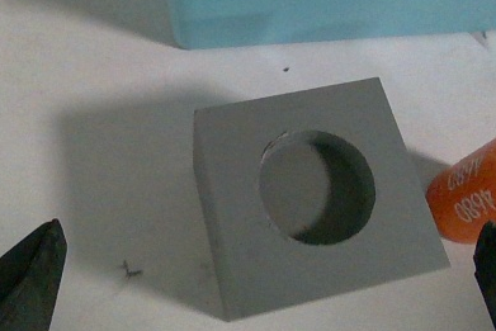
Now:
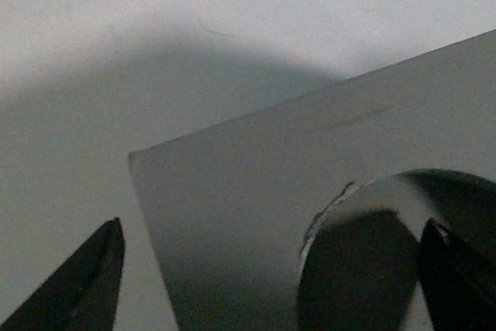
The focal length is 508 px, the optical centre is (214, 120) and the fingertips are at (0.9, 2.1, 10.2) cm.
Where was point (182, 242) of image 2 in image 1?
[214, 145]
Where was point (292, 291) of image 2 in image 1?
[257, 169]
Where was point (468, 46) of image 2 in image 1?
[337, 87]
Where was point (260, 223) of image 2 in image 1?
[246, 141]
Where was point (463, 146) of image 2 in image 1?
[331, 124]
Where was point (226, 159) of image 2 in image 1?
[235, 116]
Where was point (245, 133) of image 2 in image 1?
[244, 107]
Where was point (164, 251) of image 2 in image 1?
[206, 147]
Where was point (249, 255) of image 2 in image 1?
[240, 152]
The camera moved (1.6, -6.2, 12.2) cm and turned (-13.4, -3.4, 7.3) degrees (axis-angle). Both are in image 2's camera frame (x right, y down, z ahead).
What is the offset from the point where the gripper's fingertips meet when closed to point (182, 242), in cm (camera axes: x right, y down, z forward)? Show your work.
In image 1: (214, 145)
Lens distortion: small
Corrected for the turn = (214, 145) rotated by (13.4, 3.4, -7.3) degrees = (240, 23)
Parallax in y = 23 - 242 = -219 px
Pixels from centre = 23 - 120 = -97 px
Depth = (focal length · move down - pixels from centre · move ahead) / parallax = (508 · (-6.2) - (-97) · 12.2) / (-219) = (-3149.6 - (-1183.4)) / (-219) = -1966.2 / (-219) = 9.0 cm
Right of the camera = (x - centre x) · depth / focal length = (182 - 214) · 9.0 / 508 = -0.6 cm
Down from the camera = (y - centre y) · depth / focal length = (242 - 120) · 9.0 / 508 = 2.2 cm
From the fingertips = (right, down, depth) - fingertips = (-0.6, 2.2, 9.0) - (0.9, 2.1, 10.2) = (-1.5, 0.1, -1.2) cm
Between the fingers? yes
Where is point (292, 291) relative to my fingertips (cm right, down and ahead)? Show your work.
In image 1: (257, 169)
Lens distortion: small
Corrected for the turn = (257, 169) rotated by (13.4, 3.4, -7.3) degrees = (286, 42)
Parallax in y = 42 - 291 = -249 px
Pixels from centre = 42 - 120 = -78 px
Depth = (focal length · move down - pixels from centre · move ahead) / parallax = (508 · (-6.2) - (-78) · 12.2) / (-249) = (-3149.6 - (-951.6)) / (-249) = -2198 / (-249) = 8.8 cm
Right of the camera = (x - centre x) · depth / focal length = (292 - 214) · 8.8 / 508 = 1.4 cm
Down from the camera = (y - centre y) · depth / focal length = (291 - 120) · 8.8 / 508 = 3.0 cm
From the fingertips = (right, down, depth) - fingertips = (1.4, 3.0, 8.8) - (0.9, 2.1, 10.2) = (0.5, 0.9, -1.4) cm
Between the fingers? yes
